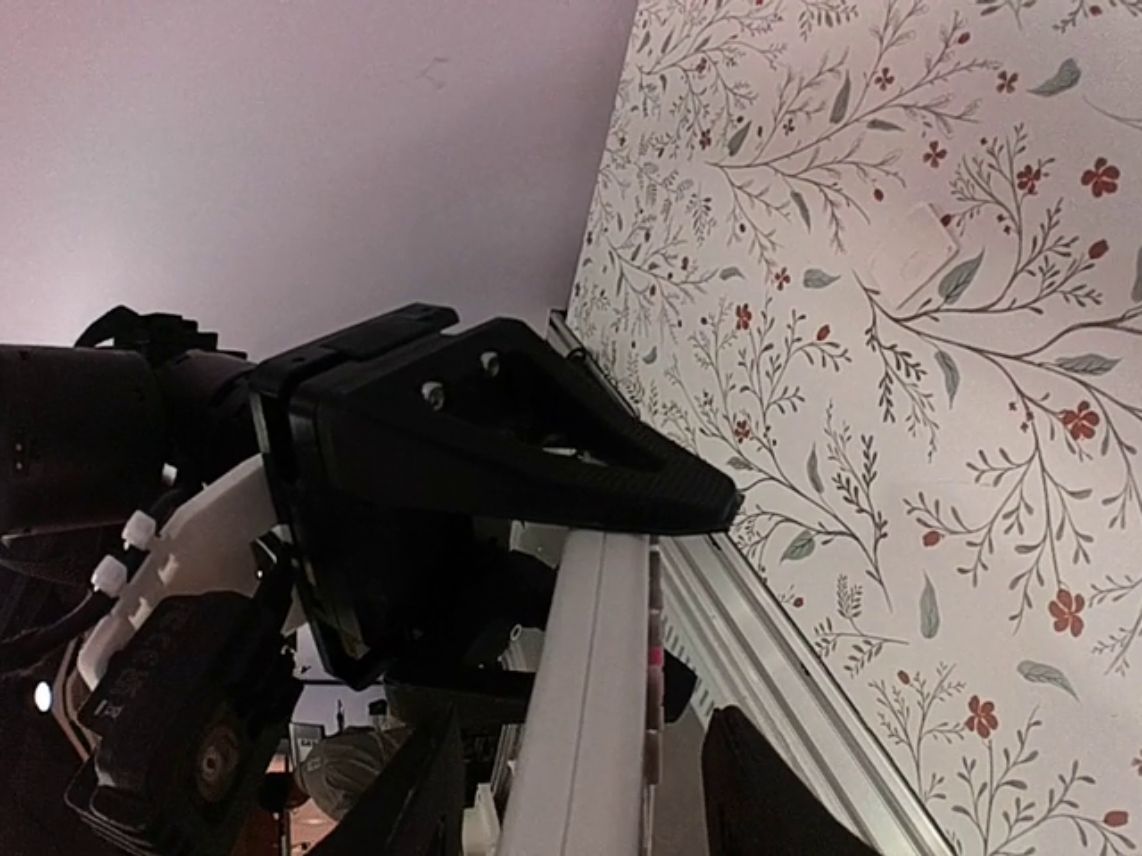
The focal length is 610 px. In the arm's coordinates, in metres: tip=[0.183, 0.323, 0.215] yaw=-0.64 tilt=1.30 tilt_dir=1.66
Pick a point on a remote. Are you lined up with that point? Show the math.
Remote: at (589, 716)
Going straight down, the gripper lands at: (1083, 628)
Error right in the image ≈ 0.014 m, after correcting for the viewing angle (in raw pixels, the point is left of the landing spot)
Error up in the image ≈ 0.006 m, after correcting for the viewing angle (in raw pixels, the point is below the landing spot)
Image right, in the arm's axes = (cos(yaw), sin(yaw)) = (cos(-0.64), sin(-0.64)) = (0.802, -0.597)
Image up, in the arm's axes = (-sin(yaw), cos(yaw)) = (0.597, 0.802)
Move = error right * image right + error up * image up = 0.014 * (0.802, -0.597) + 0.006 * (0.597, 0.802) = (0.015, -0.004) m
Target = tip + move = (0.183, 0.323) + (0.015, -0.004) = (0.198, 0.319) m
Distance to move = sqrt(0.015^2 + (-0.004)^2) = 0.016 m
Lined up (within 0.02 m)? 0.016 < 0.02, so yes
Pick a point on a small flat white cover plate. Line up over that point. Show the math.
Small flat white cover plate: at (919, 250)
Going straight down, the gripper lands at: (1083, 628)
Error right in the image ≈ -0.030 m
Error up in the image ≈ 0.183 m
Image right, in the arm's axes = (cos(yaw), sin(yaw)) = (cos(-0.64), sin(-0.64)) = (0.802, -0.597)
Image up, in the arm's axes = (-sin(yaw), cos(yaw)) = (0.597, 0.802)
Move = error right * image right + error up * image up = -0.030 * (0.802, -0.597) + 0.183 * (0.597, 0.802) = (0.085, 0.165) m
Target = tip + move = (0.183, 0.323) + (0.085, 0.165) = (0.268, 0.488) m
Distance to move = sqrt(0.085^2 + 0.165^2) = 0.186 m
Lined up before moving (within 0.02 m)? 0.186 >= 0.02, so no
